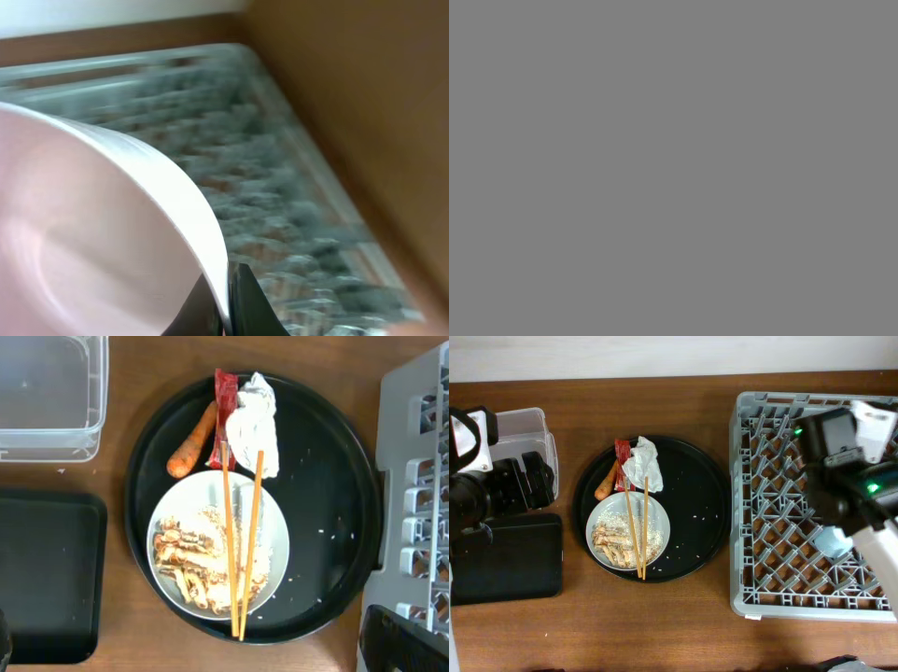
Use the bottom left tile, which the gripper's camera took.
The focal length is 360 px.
Query: How far off is the carrot scrap at (193, 442) from the hand's fingertips?
Result: 38.4 centimetres
Query: How far is the red wrapper at (222, 409) displaced sideways from the gripper fingers?
Result: 4.5 centimetres right
Query: How far sideways must you move the gripper to be aligned with the crumpled napkin at (252, 425)?
Result: 8.6 centimetres right
Query: I'm aiming for the white shallow bowl at (275, 515): left or right from here?
Result: right
Query: Tell me how much farther the gripper must advance to line up with the crumpled napkin at (252, 425).
Result: 41.0 centimetres
